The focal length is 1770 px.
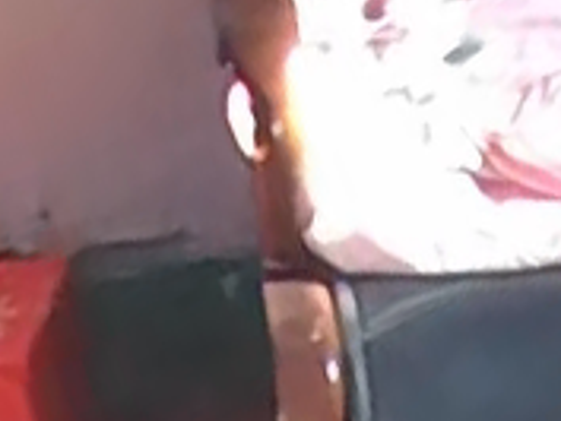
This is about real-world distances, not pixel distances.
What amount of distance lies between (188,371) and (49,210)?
0.909ft

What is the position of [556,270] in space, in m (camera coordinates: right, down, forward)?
(0.192, 0.042, 1.225)

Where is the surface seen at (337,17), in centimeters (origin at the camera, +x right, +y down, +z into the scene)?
(4.9, -16.5, 151.6)

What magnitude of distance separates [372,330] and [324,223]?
9.4cm

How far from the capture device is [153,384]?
180.4cm

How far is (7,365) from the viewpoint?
1637mm

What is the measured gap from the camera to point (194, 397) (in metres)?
1.848

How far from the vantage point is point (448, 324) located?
4.011ft

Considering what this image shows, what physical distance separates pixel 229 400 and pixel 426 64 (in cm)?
54.7

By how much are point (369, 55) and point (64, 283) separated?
41.3cm

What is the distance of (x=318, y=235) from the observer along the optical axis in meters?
1.267

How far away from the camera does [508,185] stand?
1313 mm

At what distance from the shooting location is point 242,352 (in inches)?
75.05

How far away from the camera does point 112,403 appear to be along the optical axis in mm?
1756

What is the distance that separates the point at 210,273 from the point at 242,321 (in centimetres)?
6.6

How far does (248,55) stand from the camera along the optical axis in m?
1.203

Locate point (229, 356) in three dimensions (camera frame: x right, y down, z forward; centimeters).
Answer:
(-5.4, 15.6, 189.1)
